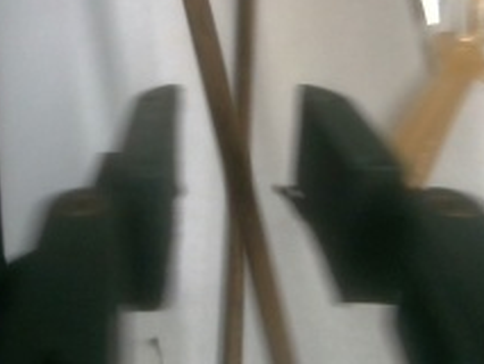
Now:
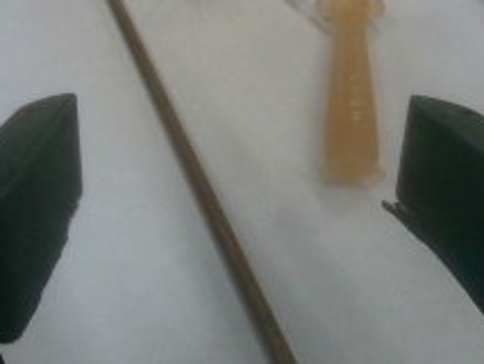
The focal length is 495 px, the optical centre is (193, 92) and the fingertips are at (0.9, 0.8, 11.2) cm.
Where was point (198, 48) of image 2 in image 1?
[304, 13]
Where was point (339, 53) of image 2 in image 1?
[430, 101]
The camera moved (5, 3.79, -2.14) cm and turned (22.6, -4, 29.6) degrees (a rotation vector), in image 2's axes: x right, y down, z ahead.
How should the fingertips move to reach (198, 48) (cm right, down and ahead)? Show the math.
In image 1: (304, 13)
Lens distortion: small
Without the rotation = (304, 13) rotated by (-22.6, 4, -29.6) degrees = (335, 148)
Parallax in x = 335 - 198 = 137 px
Pixels from centre = 335 - 193 = 142 px
Depth = (focal length · move right - pixels from centre · move ahead) / parallax = (495 · 5 - 142 · (-2.14)) / 137 = (2475 - (-303.88)) / 137 = 2778.88 / 137 = 20.3 cm
Right of the camera = (x - centre x) · depth / focal length = (198 - 193) · 20.3 / 495 = 0.2 cm
Down from the camera = (y - centre y) · depth / focal length = (48 - 92) · 20.3 / 495 = -1.8 cm
Offset = (right, down, depth) - fingertips = (0.2, -1.8, 20.3) - (0.9, 0.8, 11.2) = (-0.7, -2.6, 9.1) cm
Would closing now pinch that exact spot? no
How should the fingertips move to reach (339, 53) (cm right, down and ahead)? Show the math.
In image 1: (430, 101)
Lens distortion: small
Without the rotation = (430, 101) rotated by (-22.6, 4, -29.6) degrees = (505, 160)
Parallax in x = 505 - 339 = 166 px
Pixels from centre = 505 - 193 = 312 px
Depth = (focal length · move right - pixels from centre · move ahead) / parallax = (495 · 5 - 312 · (-2.14)) / 166 = (2475 - (-667.68)) / 166 = 3142.68 / 166 = 18.9 cm
Right of the camera = (x - centre x) · depth / focal length = (339 - 193) · 18.9 / 495 = 5.6 cm
Down from the camera = (y - centre y) · depth / focal length = (53 - 92) · 18.9 / 495 = -1.5 cm
Offset = (right, down, depth) - fingertips = (5.6, -1.5, 18.9) - (0.9, 0.8, 11.2) = (4.7, -2.3, 7.7) cm
Would closing now pinch that exact spot? no
